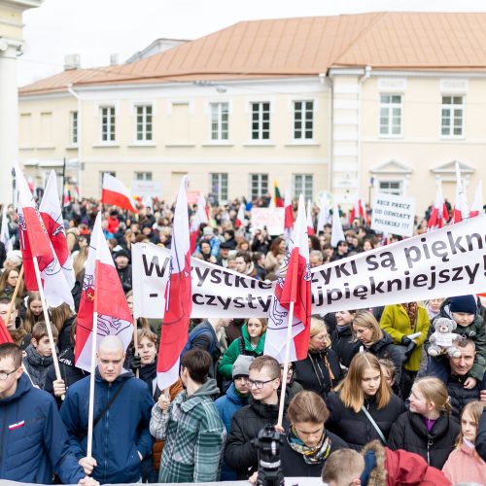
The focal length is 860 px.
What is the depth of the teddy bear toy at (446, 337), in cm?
649.6
